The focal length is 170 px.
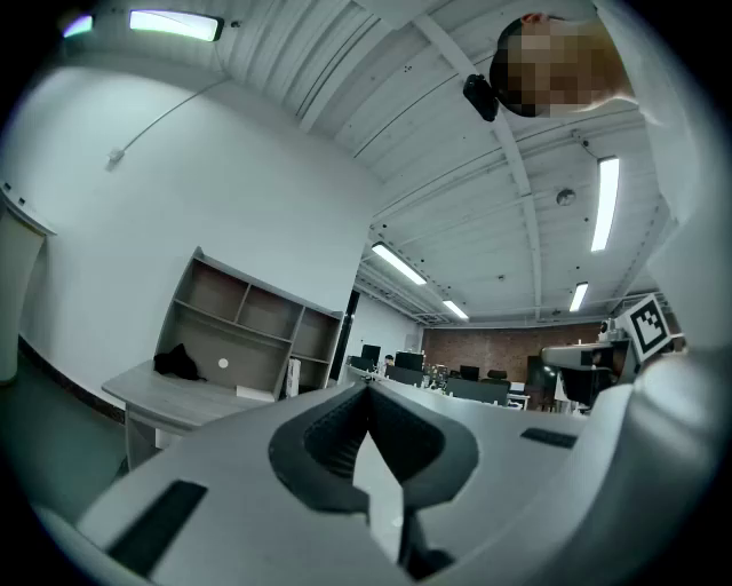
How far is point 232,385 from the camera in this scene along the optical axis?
713 millimetres

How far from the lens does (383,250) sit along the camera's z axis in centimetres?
223.6

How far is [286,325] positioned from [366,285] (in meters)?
3.526

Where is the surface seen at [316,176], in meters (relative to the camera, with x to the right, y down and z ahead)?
(-0.399, -0.952, 1.197)

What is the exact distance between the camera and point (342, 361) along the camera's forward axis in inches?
165.35

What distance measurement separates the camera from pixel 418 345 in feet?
18.789

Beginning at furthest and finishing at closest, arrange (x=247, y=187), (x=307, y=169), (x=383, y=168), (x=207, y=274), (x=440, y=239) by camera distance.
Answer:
(x=440, y=239) → (x=383, y=168) → (x=307, y=169) → (x=247, y=187) → (x=207, y=274)

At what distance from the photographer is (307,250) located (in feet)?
3.582

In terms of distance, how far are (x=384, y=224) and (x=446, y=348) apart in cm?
462.3

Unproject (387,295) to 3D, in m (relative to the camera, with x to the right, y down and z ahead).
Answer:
(0.578, 0.013, 4.701)

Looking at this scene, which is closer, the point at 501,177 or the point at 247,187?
the point at 247,187

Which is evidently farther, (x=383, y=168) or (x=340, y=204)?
(x=383, y=168)

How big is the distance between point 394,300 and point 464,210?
10.765ft

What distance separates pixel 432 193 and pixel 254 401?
2.400m

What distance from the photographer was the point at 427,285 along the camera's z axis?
11.455 ft

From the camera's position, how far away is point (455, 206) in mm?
1827

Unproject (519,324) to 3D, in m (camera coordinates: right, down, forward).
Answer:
(4.418, 0.837, 3.968)

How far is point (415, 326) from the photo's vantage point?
227.90 inches

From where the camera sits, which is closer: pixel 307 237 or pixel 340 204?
pixel 307 237

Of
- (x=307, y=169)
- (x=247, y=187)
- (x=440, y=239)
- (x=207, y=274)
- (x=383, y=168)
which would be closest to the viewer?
(x=207, y=274)

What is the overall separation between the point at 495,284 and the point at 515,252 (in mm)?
1060

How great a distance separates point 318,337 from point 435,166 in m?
1.918

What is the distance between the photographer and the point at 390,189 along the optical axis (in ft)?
6.104
